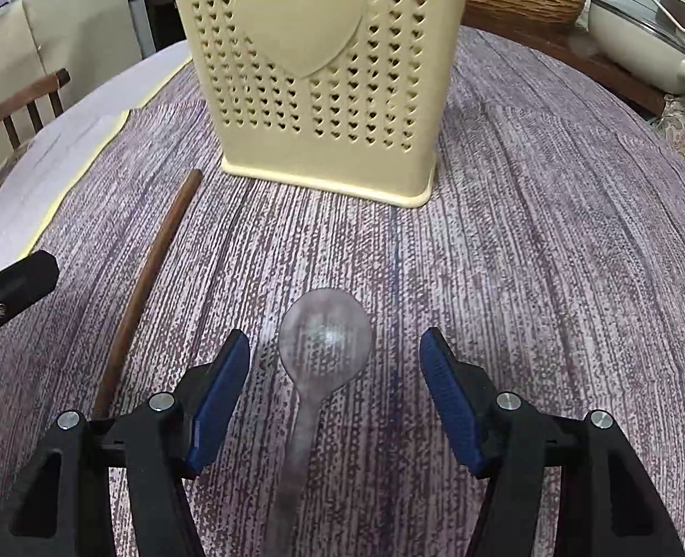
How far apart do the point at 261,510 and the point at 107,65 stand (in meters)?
1.066

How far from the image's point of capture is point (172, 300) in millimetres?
150

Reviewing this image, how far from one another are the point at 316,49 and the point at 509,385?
0.162m

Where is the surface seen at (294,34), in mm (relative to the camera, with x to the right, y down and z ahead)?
(-20, -101, 116)

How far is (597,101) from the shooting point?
29.1 centimetres

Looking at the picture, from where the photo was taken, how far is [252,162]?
7.59 inches

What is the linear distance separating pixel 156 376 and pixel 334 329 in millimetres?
80

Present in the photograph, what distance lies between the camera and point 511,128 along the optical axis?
0.232 meters

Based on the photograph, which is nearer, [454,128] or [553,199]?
[553,199]

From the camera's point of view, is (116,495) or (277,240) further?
(277,240)

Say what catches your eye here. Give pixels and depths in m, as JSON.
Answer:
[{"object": "spoon", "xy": [322, 339], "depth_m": 0.128}]

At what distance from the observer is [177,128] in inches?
9.42

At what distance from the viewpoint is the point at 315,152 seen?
172 millimetres

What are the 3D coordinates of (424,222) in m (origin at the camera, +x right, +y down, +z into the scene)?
(0.043, -0.029, 0.175)

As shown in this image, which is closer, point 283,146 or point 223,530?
point 223,530

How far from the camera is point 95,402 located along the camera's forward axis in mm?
118

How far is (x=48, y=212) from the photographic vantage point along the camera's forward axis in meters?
0.189

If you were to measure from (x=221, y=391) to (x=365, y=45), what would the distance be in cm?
13.4
